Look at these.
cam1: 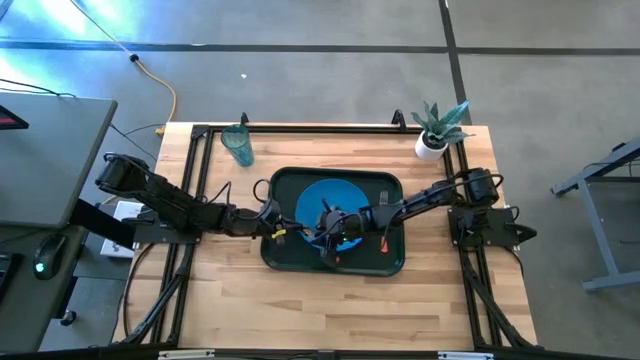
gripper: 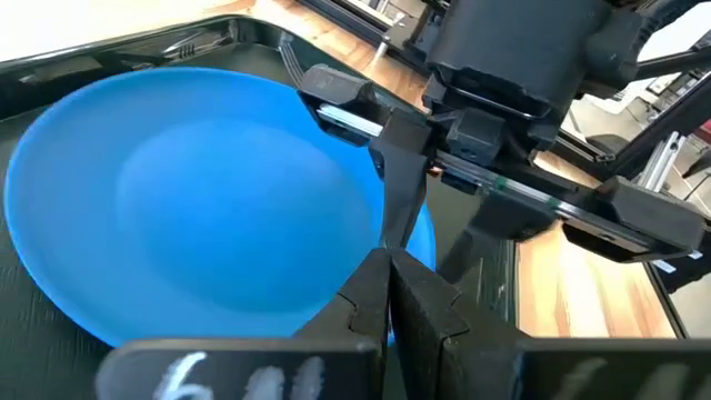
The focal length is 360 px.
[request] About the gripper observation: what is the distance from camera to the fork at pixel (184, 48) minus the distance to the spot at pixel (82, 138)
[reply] Approx. 12.1 cm.
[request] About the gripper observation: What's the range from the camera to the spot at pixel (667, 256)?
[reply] Approx. 14.2 cm.
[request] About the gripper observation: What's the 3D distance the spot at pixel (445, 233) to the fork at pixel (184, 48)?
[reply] Approx. 28.7 cm.
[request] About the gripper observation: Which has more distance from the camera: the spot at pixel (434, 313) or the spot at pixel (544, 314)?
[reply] The spot at pixel (544, 314).
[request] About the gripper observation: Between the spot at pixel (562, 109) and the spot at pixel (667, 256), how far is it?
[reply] Approx. 7.6 cm.
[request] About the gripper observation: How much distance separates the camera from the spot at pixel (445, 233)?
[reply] Approx. 31.0 cm.
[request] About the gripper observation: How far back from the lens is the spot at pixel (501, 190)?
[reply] Approx. 15.8 cm.
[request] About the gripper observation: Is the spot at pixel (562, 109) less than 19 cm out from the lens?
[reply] Yes.
